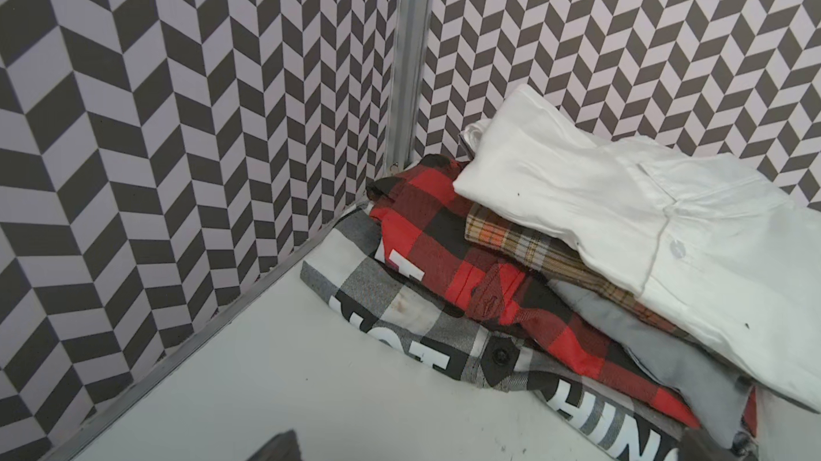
> How far is the folded white shirt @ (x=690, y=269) in front of your fingers, counting only the direction they point? (Unit: cm)
13.5
> Is the gripper currently to the right of the folded white shirt, so that it must move left? Reply YES or NO.
NO
